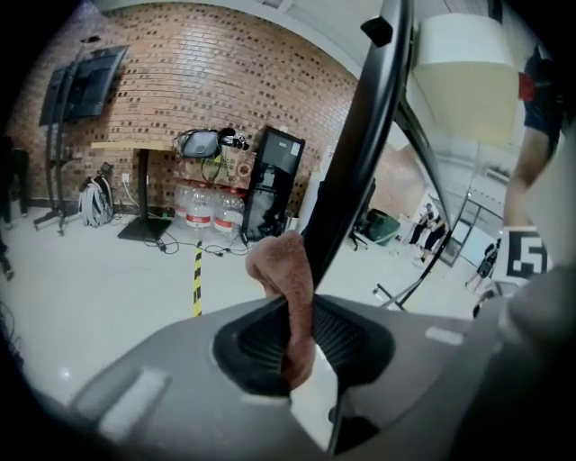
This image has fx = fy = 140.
**Camera-to-surface at (x=270, y=176) range (meters)?**
1.023m

**Say how far the surface at (x=380, y=223) is from the surface at (x=355, y=274). Answer in meters.**
1.450m

**Which is the far one, the surface at (x=355, y=274) or the surface at (x=182, y=293)?**
the surface at (x=355, y=274)

**Which one is closer to the lens, the surface at (x=252, y=291) or the surface at (x=386, y=241), in this image?**
the surface at (x=252, y=291)

**Give me the depth of the surface at (x=380, y=223). Answer in meters.**
2.215m

**please estimate depth for the surface at (x=239, y=168)
Answer in meters.**
0.901m

**In three-dimensional space, how far apart are the surface at (x=270, y=176) and the surface at (x=182, y=293) (meters)?**
0.970m

